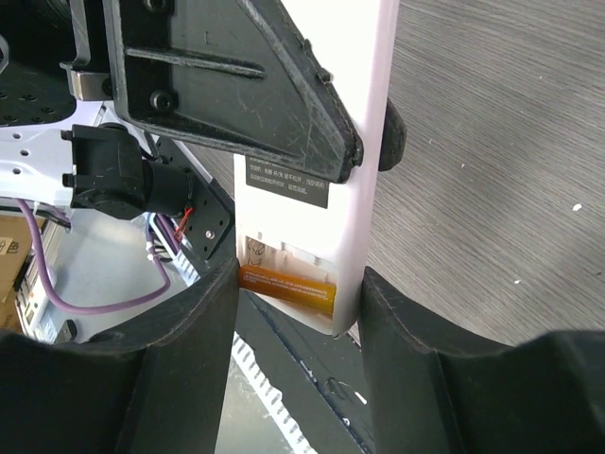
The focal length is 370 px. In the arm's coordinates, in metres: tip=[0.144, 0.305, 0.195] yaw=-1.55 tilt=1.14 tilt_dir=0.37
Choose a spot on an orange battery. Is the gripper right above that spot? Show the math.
Orange battery: pixel (293, 288)
Going straight down, the gripper lands at: (297, 271)
Error right in the image: about 0.012 m
Error up in the image: about -0.007 m
Image right, in the arm's axes = (cos(yaw), sin(yaw)) = (cos(-1.55), sin(-1.55)) = (0.021, -1.000)
Image up, in the arm's axes = (-sin(yaw), cos(yaw)) = (1.000, 0.021)
Move = error right * image right + error up * image up = 0.012 * (0.021, -1.000) + (-0.007) * (1.000, 0.021) = (-0.007, -0.012) m
New position = tip + move = (0.144, 0.305) + (-0.007, -0.012) = (0.137, 0.293) m
Length of the move = sqrt((-0.007)^2 + (-0.012)^2) = 0.014 m
Lined up (within 0.02 m)? 0.014 < 0.02, so yes
